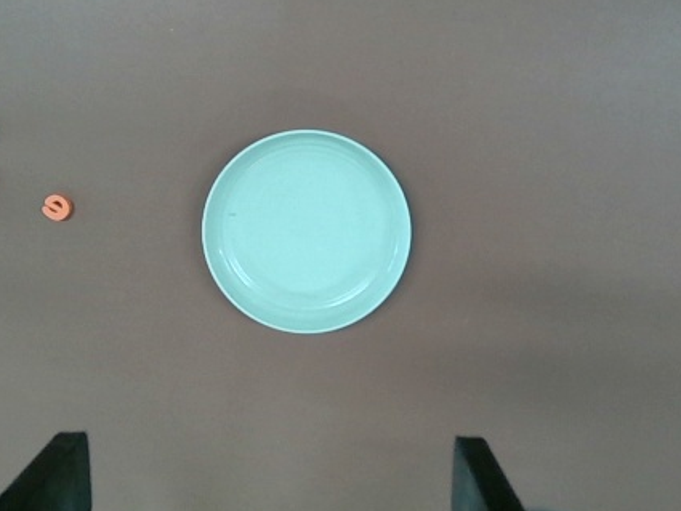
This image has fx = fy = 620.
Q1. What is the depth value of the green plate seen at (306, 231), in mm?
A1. 610 mm

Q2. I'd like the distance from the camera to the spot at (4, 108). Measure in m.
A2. 0.580 m

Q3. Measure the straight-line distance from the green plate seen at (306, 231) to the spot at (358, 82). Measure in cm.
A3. 15.1 cm

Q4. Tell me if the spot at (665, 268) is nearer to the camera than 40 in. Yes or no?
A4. yes

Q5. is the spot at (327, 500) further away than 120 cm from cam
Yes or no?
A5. no

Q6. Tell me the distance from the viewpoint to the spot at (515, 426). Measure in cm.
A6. 67.3 cm

